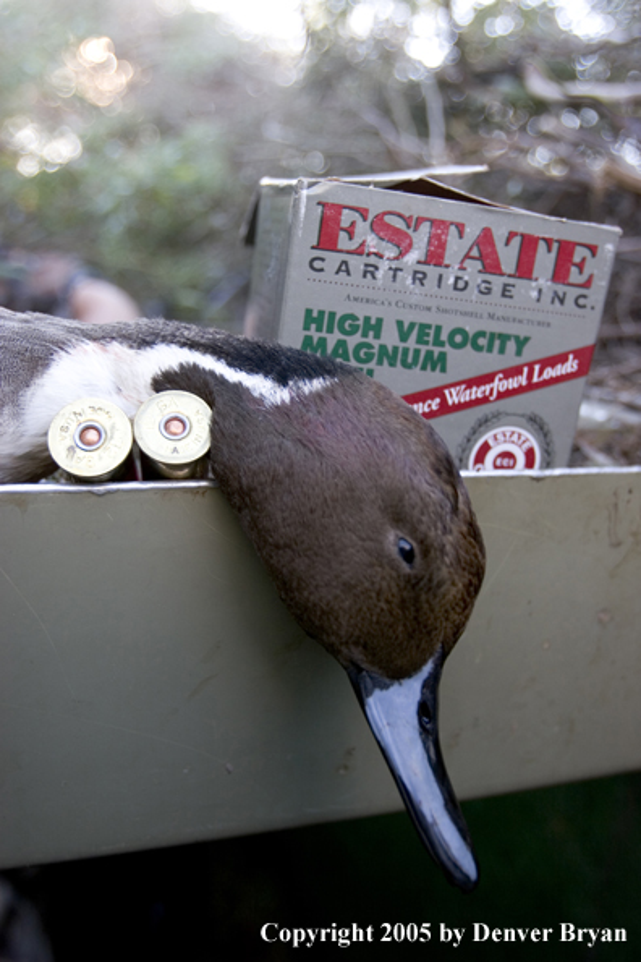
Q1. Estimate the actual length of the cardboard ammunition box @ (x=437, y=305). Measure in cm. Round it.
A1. Approx. 12 cm

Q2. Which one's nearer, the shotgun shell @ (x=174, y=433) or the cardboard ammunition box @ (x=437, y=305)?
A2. The shotgun shell

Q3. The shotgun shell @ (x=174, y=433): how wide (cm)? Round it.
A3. Approx. 2 cm

